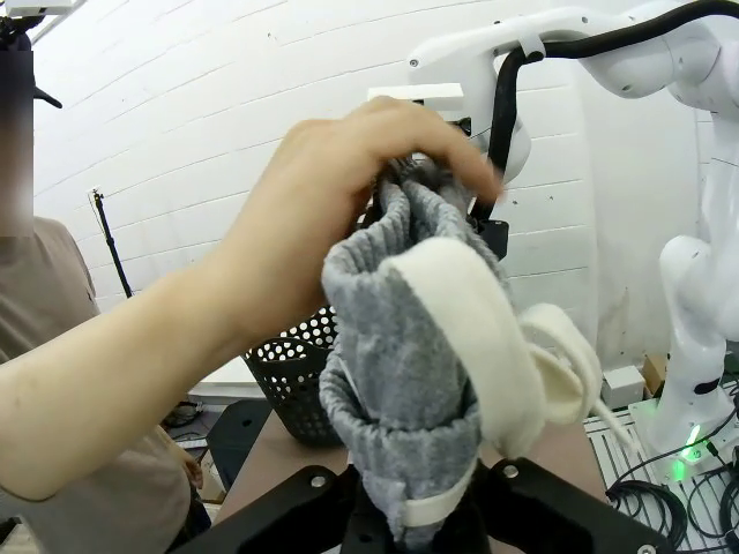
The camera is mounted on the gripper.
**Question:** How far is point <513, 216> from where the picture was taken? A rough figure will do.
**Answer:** around 163 cm

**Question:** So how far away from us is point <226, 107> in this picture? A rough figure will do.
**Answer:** around 165 cm

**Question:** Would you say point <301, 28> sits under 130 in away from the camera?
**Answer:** yes

